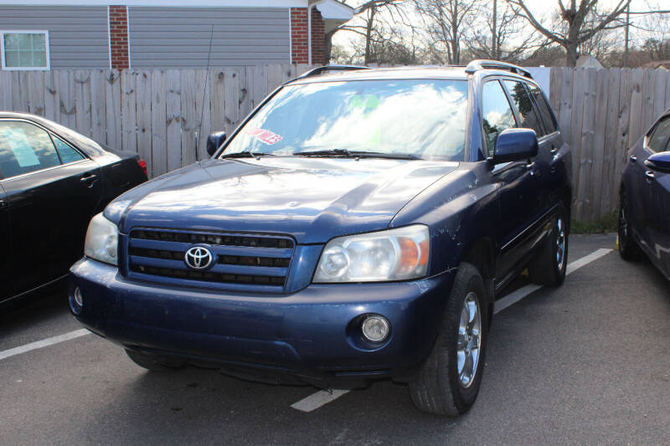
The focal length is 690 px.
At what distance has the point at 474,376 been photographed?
139 inches

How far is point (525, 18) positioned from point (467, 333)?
90.9ft

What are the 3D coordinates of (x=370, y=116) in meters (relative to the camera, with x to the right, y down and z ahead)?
(0.22, -0.65, 4.20)

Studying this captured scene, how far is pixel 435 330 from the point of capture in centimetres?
296

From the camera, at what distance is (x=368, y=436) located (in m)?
3.26

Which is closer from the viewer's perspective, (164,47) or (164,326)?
(164,326)

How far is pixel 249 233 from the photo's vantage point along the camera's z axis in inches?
116

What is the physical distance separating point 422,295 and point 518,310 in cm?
276

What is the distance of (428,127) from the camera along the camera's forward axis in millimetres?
4012

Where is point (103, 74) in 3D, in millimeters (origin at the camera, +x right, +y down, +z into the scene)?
(-2914, -1876, 8625)

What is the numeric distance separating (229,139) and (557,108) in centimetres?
578

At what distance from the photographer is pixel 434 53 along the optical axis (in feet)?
117

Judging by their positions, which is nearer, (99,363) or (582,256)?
(99,363)

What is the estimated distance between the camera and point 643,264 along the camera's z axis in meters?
6.79

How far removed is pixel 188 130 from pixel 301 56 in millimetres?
7744

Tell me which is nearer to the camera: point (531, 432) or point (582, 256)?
point (531, 432)

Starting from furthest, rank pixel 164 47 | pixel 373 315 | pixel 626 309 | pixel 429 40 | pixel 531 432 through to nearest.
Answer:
1. pixel 429 40
2. pixel 164 47
3. pixel 626 309
4. pixel 531 432
5. pixel 373 315

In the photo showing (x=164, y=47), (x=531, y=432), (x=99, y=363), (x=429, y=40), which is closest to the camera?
(x=531, y=432)

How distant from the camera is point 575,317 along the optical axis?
513 centimetres

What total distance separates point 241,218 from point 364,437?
3.93 ft

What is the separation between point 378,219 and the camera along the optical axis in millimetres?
2961

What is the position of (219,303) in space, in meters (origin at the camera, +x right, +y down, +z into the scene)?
(-0.48, 0.34, 2.88)

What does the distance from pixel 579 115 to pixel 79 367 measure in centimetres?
717
